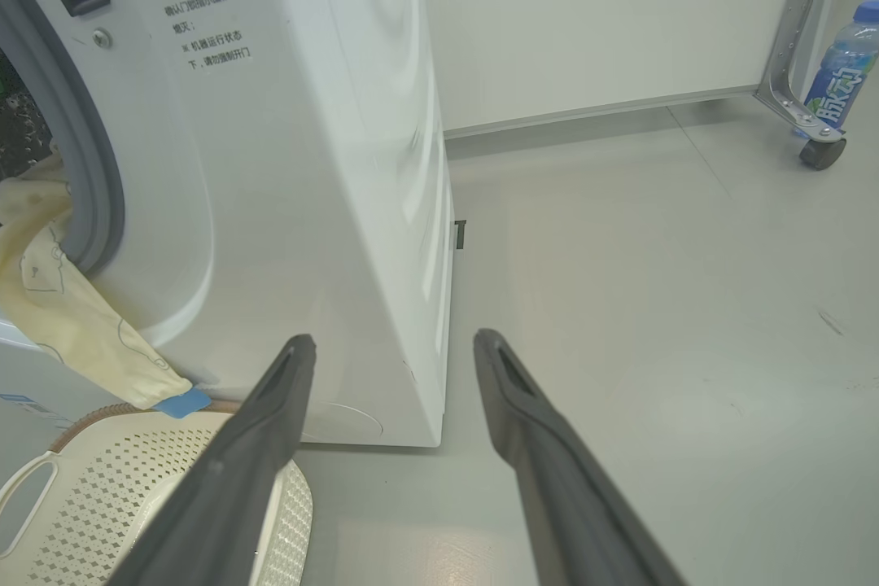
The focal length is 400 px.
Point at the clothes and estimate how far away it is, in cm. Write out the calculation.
Location: (62, 318)
Edges: (1, 182), (136, 407)
Span in the image = √((136 - 1)² + (407 - 182)²) = 262 px
Real span ≈ 23.3 cm
Depth = focal length · real span / span in the image = 400 · 23.3 / 262 = 35.6 cm
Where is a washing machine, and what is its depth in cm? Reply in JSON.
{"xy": [332, 203], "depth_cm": 21.4}
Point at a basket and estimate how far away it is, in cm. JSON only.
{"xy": [120, 487], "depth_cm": 48.4}
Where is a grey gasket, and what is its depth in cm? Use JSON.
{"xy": [94, 172], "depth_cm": 23.8}
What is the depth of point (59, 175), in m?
0.346
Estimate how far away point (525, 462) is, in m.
0.077
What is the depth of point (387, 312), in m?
0.277
